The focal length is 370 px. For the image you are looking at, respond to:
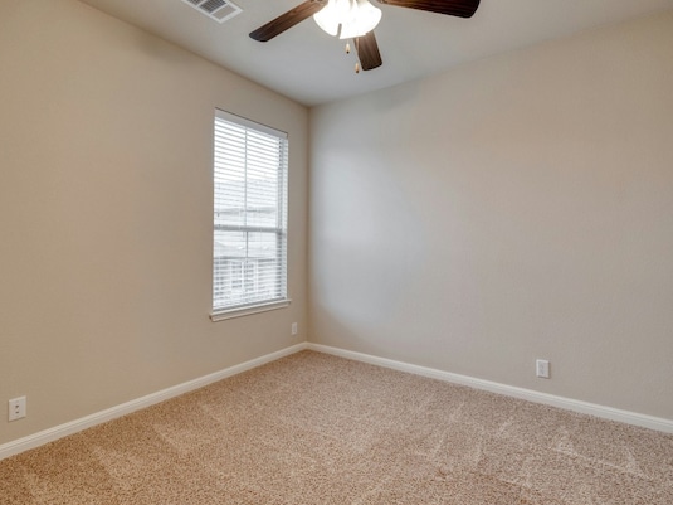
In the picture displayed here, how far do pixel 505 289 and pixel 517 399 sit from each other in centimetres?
81

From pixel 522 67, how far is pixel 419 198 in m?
1.22

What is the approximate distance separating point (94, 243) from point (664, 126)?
358 centimetres

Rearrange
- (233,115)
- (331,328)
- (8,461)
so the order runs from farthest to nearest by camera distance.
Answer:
(331,328), (233,115), (8,461)

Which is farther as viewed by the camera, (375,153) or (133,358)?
(375,153)

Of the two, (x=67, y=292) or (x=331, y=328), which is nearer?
(x=67, y=292)

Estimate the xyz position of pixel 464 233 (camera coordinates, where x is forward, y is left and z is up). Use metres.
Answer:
(2.90, -1.04, 0.15)

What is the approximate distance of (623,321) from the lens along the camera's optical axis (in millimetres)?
2288

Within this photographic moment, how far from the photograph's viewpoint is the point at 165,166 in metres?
2.69

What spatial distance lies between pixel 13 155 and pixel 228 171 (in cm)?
139

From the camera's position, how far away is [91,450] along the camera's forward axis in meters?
2.08

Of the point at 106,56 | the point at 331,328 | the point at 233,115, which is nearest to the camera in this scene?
the point at 106,56

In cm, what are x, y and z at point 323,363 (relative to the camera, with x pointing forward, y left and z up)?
(348, 11, -104)

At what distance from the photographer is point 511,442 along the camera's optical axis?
2.09 m

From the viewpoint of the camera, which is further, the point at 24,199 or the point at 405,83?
the point at 405,83

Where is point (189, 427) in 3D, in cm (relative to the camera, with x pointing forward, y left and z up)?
(231, 90, -108)

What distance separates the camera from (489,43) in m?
2.56

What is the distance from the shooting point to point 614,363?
91.5 inches

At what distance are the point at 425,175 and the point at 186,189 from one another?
1.93 m

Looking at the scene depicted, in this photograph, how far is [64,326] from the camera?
7.31 ft

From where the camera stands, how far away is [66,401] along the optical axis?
2242 millimetres

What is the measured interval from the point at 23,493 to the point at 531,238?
320 centimetres

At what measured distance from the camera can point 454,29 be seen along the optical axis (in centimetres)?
241
